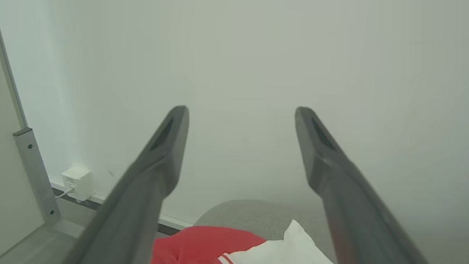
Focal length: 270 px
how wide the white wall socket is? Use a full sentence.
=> The true width of the white wall socket is 90 millimeters.
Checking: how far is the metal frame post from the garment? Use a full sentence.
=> A straight line from the metal frame post to the garment would be 662 millimeters long.
